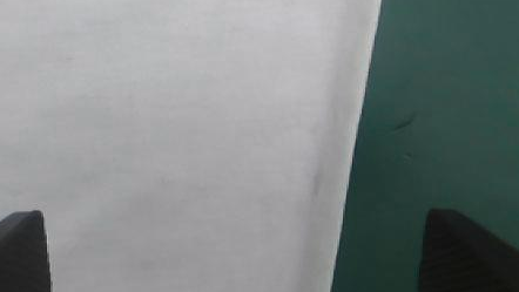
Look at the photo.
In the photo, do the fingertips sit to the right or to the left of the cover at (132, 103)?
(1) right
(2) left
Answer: 1
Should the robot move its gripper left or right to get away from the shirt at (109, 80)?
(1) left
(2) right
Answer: 2
